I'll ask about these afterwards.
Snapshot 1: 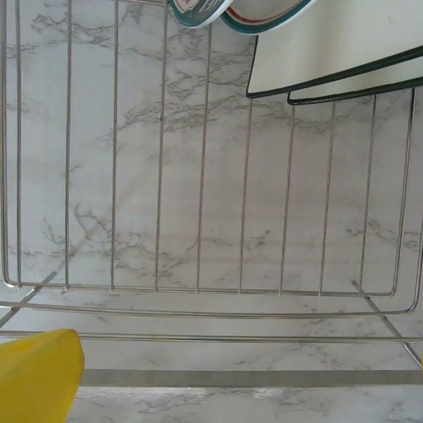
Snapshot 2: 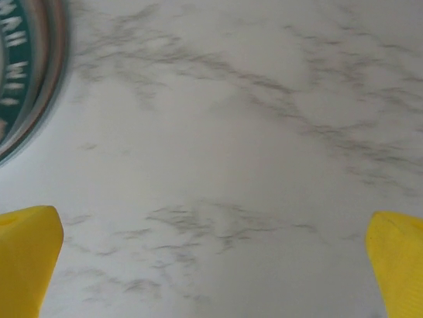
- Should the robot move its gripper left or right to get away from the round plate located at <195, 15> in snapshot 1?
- Right.
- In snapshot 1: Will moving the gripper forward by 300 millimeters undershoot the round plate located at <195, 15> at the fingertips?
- No.
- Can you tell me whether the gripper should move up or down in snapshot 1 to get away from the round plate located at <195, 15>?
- Down.
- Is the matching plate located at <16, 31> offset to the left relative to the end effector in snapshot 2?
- Yes.
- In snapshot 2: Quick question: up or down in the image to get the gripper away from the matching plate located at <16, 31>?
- Down.
